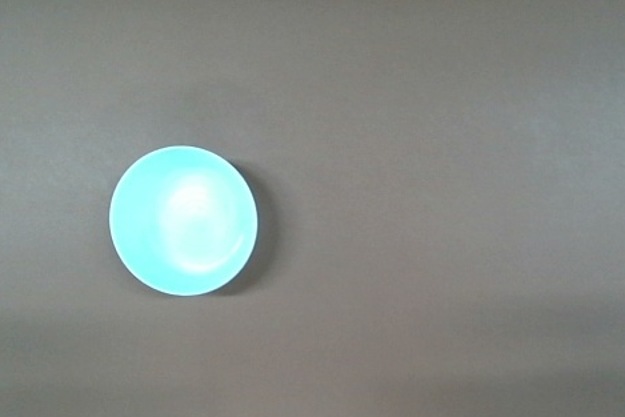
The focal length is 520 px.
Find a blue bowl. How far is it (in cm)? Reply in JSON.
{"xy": [183, 204], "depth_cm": 45.0}
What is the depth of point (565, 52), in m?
0.422
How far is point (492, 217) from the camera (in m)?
0.442
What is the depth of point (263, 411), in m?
0.476
